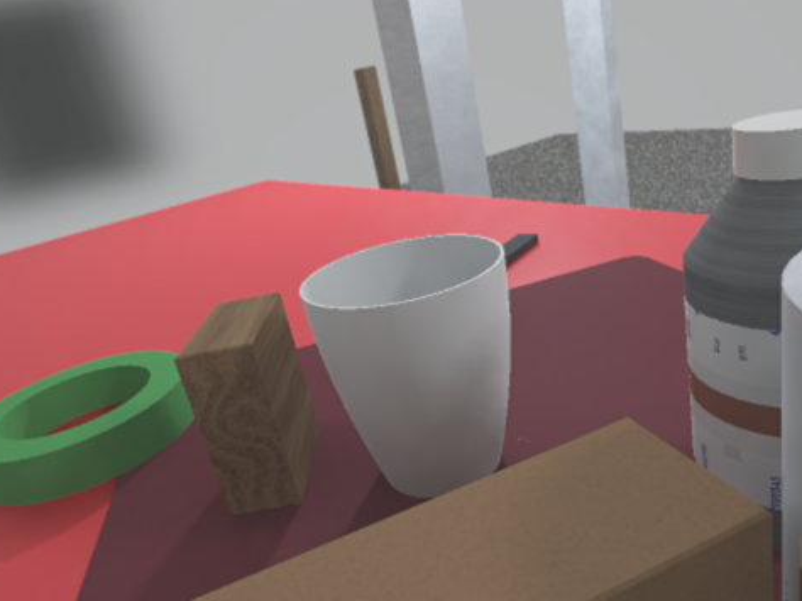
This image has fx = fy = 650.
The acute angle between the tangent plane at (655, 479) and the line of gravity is 90 deg.
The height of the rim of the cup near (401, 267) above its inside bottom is 82mm.
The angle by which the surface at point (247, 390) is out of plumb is 0 deg.
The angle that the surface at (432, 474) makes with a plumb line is 15 deg.
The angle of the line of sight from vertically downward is 70 deg.
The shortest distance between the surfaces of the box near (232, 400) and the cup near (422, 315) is 21mm.
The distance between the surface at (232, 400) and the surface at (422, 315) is 87mm.
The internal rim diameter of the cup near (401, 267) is 75mm.
